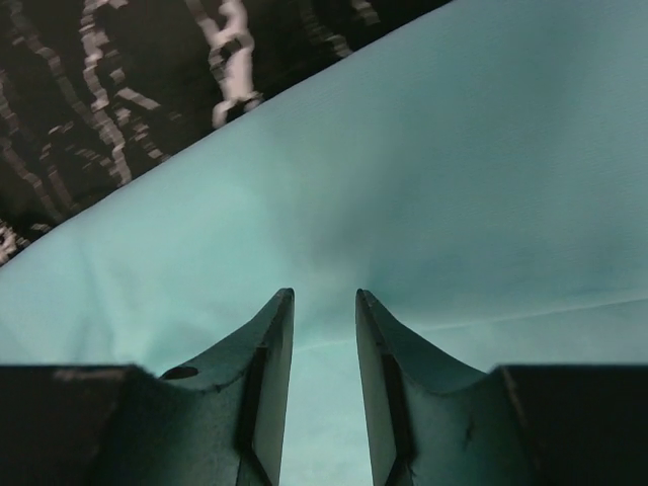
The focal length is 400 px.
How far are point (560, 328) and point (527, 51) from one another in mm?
97

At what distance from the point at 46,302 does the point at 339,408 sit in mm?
195

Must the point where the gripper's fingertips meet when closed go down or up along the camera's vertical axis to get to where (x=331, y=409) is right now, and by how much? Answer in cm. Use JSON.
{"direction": "down", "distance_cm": 6.3}

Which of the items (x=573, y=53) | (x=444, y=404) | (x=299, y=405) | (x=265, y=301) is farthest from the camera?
(x=299, y=405)

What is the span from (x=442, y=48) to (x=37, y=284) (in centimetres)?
25.8

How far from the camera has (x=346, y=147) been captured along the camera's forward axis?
0.450ft

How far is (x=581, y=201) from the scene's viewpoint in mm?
127

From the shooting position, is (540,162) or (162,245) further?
(162,245)

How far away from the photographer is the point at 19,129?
193 mm

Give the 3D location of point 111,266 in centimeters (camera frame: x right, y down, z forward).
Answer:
(-11.6, 1.0, 21.1)

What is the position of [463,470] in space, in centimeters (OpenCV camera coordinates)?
(1.5, 2.5, 4.4)

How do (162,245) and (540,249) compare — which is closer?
(540,249)

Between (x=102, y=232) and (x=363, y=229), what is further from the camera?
(x=102, y=232)

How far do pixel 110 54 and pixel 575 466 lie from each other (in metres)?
0.190

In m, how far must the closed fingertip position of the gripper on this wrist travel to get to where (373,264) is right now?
0.024

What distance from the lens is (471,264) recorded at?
0.472 feet

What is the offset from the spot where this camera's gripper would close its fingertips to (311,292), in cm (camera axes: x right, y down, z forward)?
(-0.5, 0.0, 2.1)

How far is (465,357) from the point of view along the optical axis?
158 millimetres

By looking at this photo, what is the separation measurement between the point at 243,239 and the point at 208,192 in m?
0.024

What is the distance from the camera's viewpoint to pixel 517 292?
5.69 inches

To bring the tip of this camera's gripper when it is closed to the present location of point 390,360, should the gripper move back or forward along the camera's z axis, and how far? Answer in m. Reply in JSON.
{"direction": "back", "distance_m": 0.066}

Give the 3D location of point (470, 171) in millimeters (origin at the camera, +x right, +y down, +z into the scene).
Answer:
(47, -25, 131)

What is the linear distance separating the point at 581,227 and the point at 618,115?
0.117ft

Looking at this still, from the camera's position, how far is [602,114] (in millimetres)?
114

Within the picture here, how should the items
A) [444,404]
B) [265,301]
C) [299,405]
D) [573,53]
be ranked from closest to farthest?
[444,404] → [573,53] → [265,301] → [299,405]

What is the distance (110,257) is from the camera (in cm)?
20.7

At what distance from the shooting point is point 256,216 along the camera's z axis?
0.533 ft
